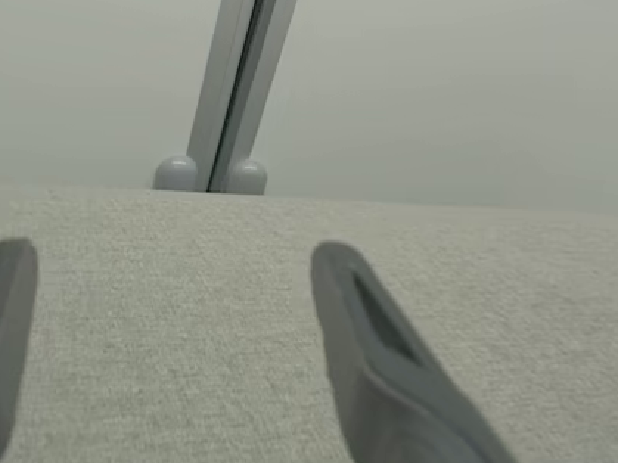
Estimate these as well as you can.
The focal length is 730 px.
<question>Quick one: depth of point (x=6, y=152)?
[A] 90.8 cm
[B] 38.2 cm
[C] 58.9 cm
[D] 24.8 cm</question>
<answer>C</answer>
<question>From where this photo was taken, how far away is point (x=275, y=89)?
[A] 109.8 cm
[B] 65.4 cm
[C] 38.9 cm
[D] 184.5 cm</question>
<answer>B</answer>
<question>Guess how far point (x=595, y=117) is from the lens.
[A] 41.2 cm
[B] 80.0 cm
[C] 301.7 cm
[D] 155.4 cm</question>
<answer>B</answer>
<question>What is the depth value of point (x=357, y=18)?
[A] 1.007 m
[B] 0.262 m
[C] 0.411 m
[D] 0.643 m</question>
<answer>D</answer>
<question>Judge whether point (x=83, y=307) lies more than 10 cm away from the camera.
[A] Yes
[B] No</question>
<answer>A</answer>
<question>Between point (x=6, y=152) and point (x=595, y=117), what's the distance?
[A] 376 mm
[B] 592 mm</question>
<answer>B</answer>
